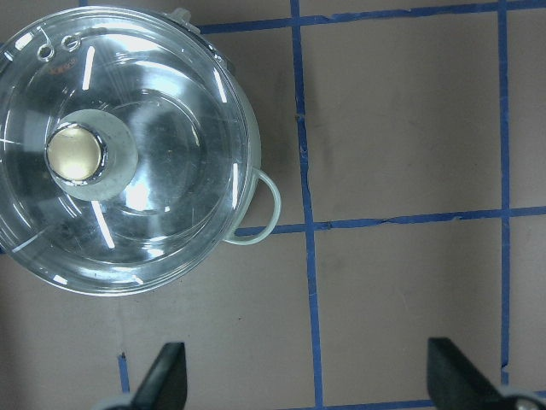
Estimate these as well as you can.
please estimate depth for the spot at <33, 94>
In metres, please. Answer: 0.351 m.
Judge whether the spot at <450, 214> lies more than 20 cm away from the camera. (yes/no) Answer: Yes.
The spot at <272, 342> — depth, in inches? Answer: 19.5 in.
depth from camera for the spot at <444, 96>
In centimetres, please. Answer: 45.9 cm.
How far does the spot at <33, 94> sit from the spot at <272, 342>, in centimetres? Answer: 37.2 cm.
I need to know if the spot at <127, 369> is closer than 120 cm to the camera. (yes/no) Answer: Yes.
